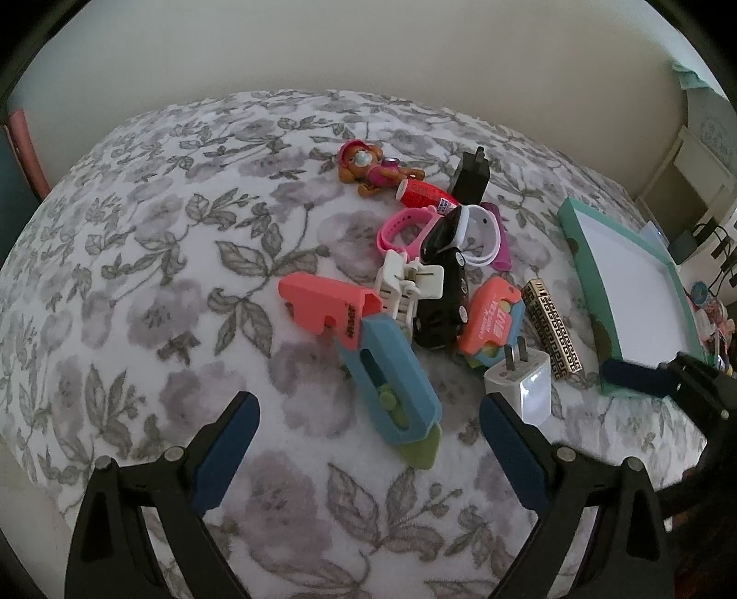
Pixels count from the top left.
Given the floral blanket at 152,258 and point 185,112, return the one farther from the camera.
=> point 185,112
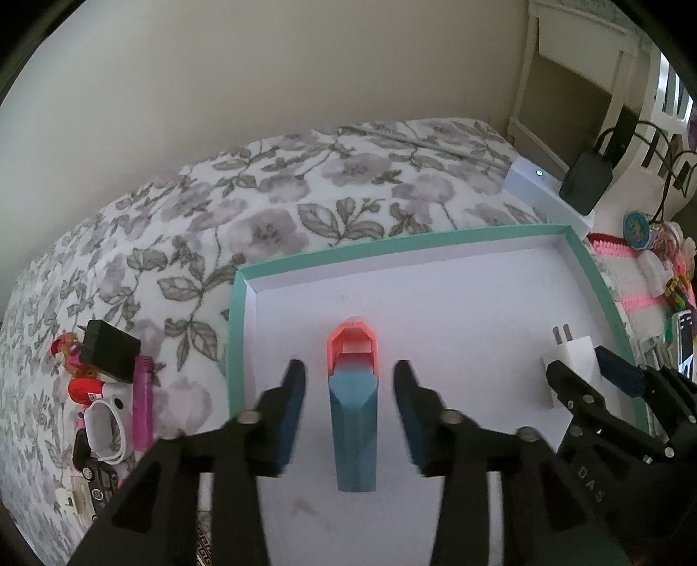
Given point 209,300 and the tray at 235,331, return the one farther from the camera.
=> point 209,300
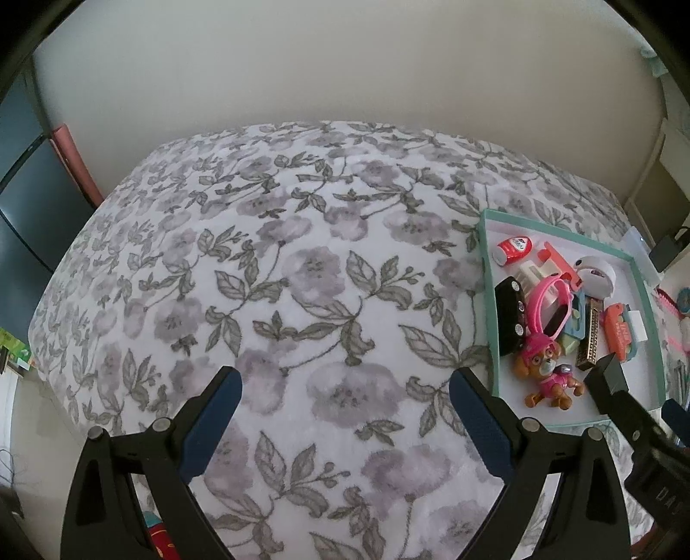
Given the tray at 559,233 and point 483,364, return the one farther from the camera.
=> the tray at 559,233
